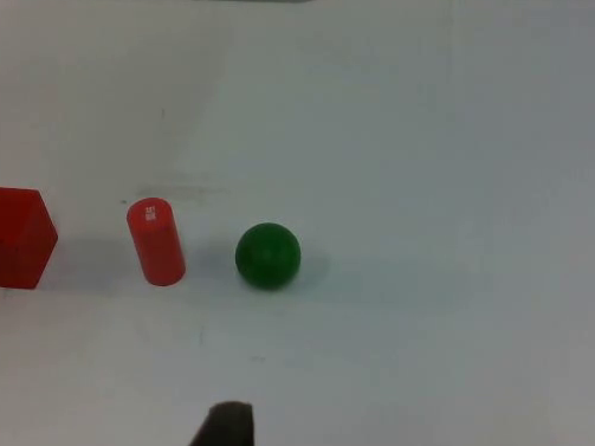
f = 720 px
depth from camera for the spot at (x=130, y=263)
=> 0.50 m
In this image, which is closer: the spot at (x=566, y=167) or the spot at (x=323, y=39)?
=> the spot at (x=566, y=167)
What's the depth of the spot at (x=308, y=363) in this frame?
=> 0.44 m
